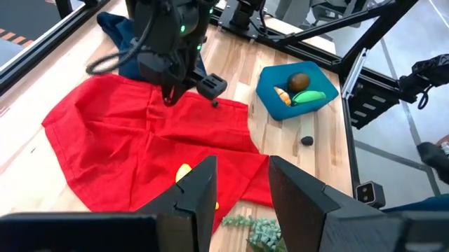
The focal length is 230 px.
Compared with the jaws, the red cloth near (123, 139) is off to the left.
Along the tool axis, the red cloth near (123, 139) sits beyond the tool tip by 286 mm.
